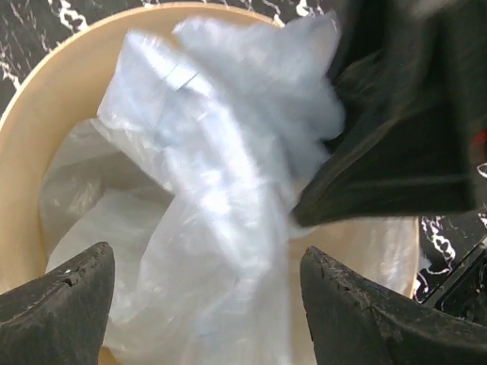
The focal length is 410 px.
<question>What's the lateral misalignment of the tan bin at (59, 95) relative to the jaws?
[A] right 8 centimeters
[B] left 8 centimeters</question>
<answer>[B] left 8 centimeters</answer>
<question>How far in front of the tool tip does the trash bag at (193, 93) sit along the tool axis, ignoring sideways offset?
[A] 15 centimeters
[B] 7 centimeters
[C] 23 centimeters
[D] 10 centimeters</question>
<answer>[B] 7 centimeters</answer>
<question>Is my end effector aligned on the trash bag inside 3.9 centimeters?
[A] No
[B] Yes</question>
<answer>[B] Yes</answer>
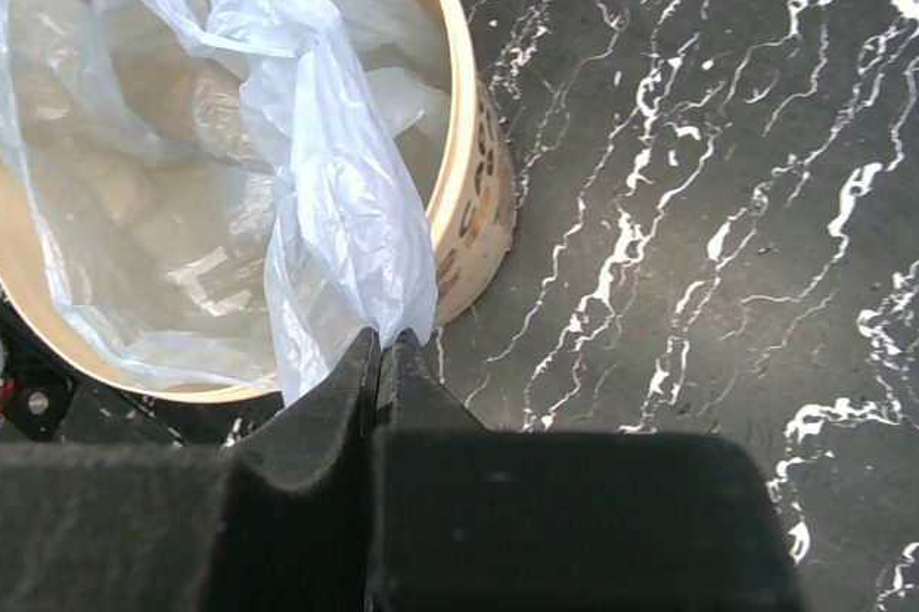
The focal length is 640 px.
<question>What's the lateral misalignment of the trash bag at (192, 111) relative to the jaws?
[A] right 12 centimeters
[B] left 12 centimeters</question>
<answer>[B] left 12 centimeters</answer>
<question>How far in front of the tool tip does the trash bag sit along the tool axis, ignoring sideways offset?
[A] 12 centimeters
[B] 22 centimeters</question>
<answer>[B] 22 centimeters</answer>
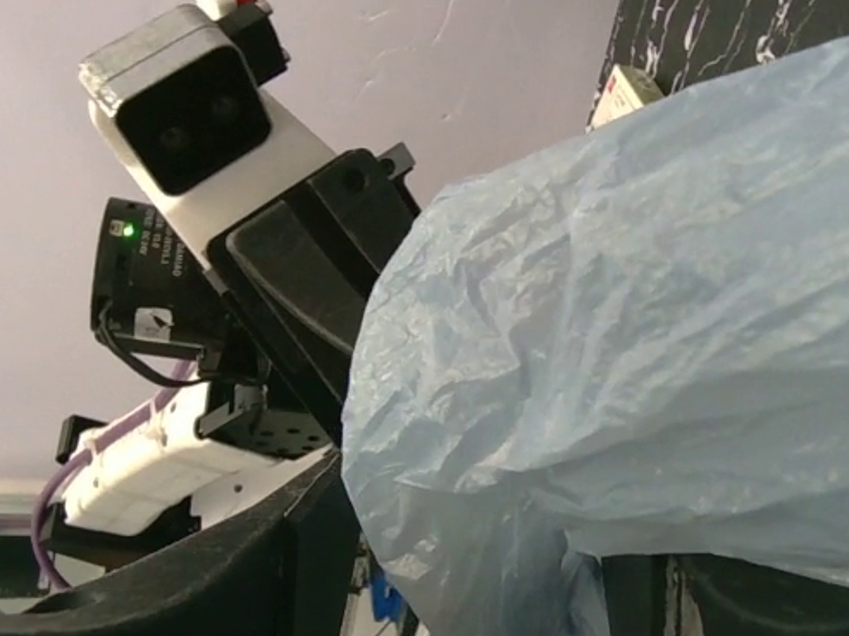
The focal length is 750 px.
<question>What's the lateral misalignment of the trash bag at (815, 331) relative to the jaws?
[A] right 4 centimeters
[B] left 4 centimeters</question>
<answer>[A] right 4 centimeters</answer>
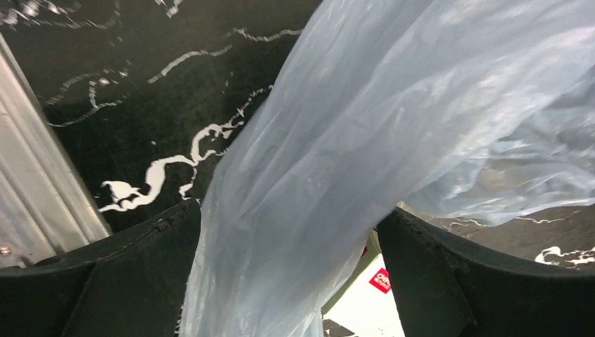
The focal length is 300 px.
<question>What's the lateral misalignment of the trash bag at (416, 82) relative to the jaws?
[A] left 7 centimeters
[B] right 7 centimeters</question>
<answer>[B] right 7 centimeters</answer>
